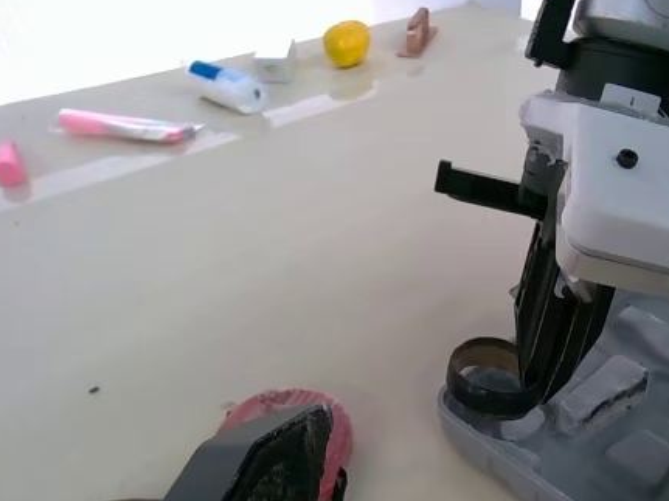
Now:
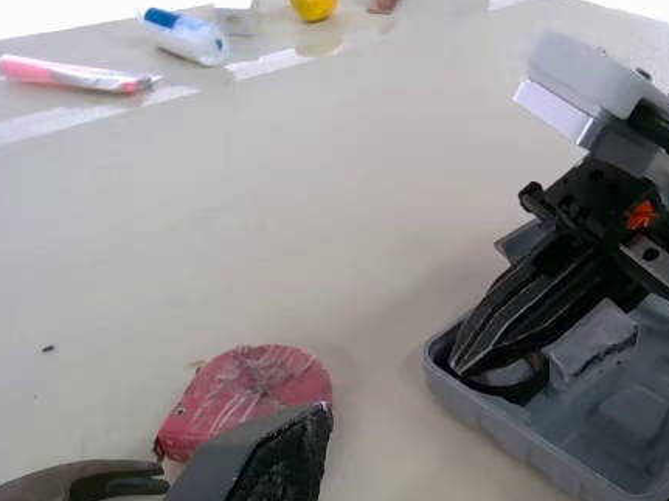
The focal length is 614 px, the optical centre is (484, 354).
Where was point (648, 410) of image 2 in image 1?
[655, 456]
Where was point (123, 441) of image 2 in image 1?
[157, 482]
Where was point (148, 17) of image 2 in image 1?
[193, 70]
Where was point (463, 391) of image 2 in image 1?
[475, 437]
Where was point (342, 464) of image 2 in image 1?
out of view
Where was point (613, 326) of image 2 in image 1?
[623, 372]
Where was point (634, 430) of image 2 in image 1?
[640, 476]
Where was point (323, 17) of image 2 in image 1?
[356, 63]
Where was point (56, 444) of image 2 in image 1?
[98, 482]
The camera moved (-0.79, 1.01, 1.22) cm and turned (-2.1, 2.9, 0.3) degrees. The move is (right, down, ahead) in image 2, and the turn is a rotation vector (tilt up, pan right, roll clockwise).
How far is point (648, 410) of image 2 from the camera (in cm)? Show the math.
In image 1: (655, 456)
Lens distortion: small
Corrected for the turn = (655, 456) rotated by (2.1, -2.9, -0.3) degrees = (622, 431)
Shift in x = 622 − 648 = -26 px
Pixels from centre = 622 − 484 = 138 px
Depth = (focal length × move right − pixels from centre × move ahead) ÷ shift = (614 × (-0.79) − 138 × 1.22) ÷ (-26) = (-485.06 − 168.36) ÷ (-26) = -653.42 ÷ (-26) = 25.1 cm
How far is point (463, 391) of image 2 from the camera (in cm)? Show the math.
In image 1: (475, 437)
Lens distortion: small
Corrected for the turn = (475, 437) rotated by (2.1, -2.9, -0.3) degrees = (444, 414)
Shift in y = 414 − 391 = 23 px
Pixels from centre = 414 − 354 = 60 px
Depth = (focal length × move down − pixels from centre × move ahead) ÷ shift = (614 × 1.01 − 60 × 1.22) ÷ 23 = (620.14 − 73.2) ÷ 23 = 546.94 ÷ 23 = 23.8 cm
